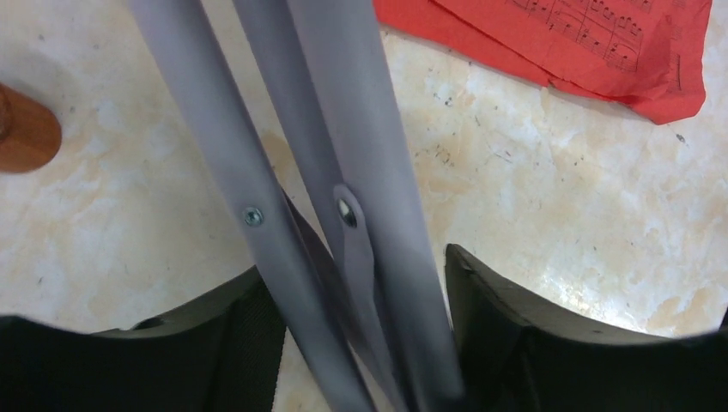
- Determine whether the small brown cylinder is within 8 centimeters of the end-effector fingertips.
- nope
